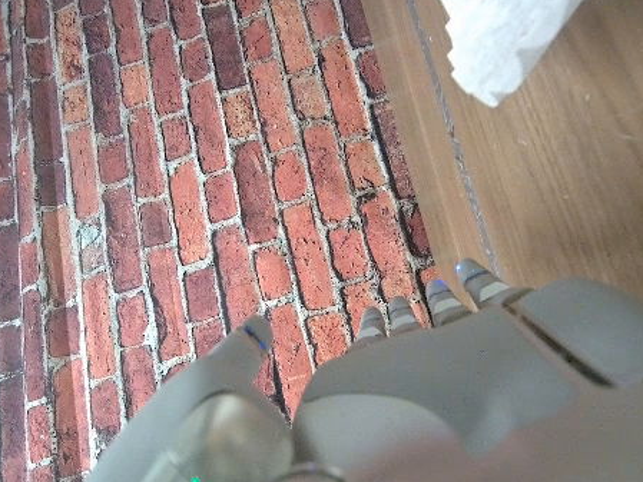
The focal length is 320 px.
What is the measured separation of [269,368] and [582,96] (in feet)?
1.76

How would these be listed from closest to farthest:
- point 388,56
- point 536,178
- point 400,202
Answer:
1. point 536,178
2. point 388,56
3. point 400,202

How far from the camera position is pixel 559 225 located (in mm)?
160

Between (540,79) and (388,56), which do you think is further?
(388,56)

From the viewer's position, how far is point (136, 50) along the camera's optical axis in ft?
2.39

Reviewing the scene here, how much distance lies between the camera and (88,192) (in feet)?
2.26

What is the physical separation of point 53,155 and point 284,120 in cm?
50.4

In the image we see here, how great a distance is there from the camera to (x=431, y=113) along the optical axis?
34.3 centimetres

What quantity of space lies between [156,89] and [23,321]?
496mm

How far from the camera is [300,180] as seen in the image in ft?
1.98

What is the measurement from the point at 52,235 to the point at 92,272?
12.4cm

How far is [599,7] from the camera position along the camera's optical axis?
10.8 cm

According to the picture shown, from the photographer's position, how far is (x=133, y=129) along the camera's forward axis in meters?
0.69

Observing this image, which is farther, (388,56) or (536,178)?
(388,56)

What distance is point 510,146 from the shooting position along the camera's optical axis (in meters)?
0.19

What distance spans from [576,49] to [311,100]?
1.806 ft

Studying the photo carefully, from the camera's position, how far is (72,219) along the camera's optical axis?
0.68 meters

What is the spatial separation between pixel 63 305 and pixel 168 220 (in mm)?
253

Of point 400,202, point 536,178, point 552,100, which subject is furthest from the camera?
point 400,202

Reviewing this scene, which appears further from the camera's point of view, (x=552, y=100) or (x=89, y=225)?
(x=89, y=225)

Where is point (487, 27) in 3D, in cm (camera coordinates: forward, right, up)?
(12.1, 6.5, 7.6)

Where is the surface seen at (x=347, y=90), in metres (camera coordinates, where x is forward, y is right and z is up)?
(0.619, 0.053, 0.267)

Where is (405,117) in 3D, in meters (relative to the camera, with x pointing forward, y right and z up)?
(0.479, 0.130, 0.172)
